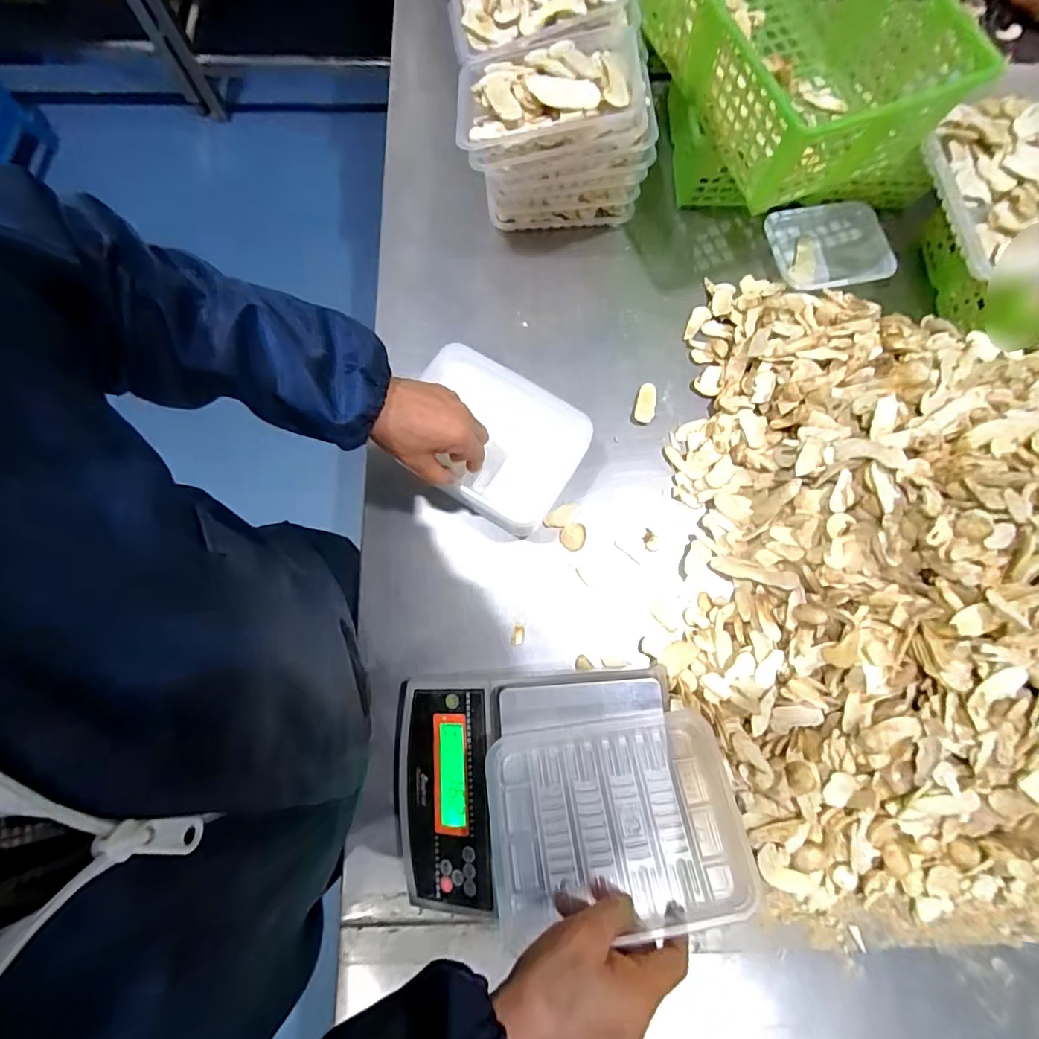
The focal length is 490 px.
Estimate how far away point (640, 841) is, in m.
0.358
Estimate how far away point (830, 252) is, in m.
0.603
